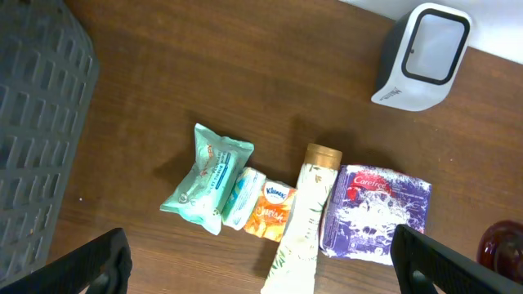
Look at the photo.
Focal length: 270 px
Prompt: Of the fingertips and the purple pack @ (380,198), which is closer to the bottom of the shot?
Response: the fingertips

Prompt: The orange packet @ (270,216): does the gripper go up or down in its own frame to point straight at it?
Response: down

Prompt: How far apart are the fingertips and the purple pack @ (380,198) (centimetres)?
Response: 28.5

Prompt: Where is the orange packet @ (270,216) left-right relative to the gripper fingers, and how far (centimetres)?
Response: right 1.0

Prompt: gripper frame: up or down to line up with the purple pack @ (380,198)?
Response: down

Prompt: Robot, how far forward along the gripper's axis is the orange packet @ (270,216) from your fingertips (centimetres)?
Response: 20.2

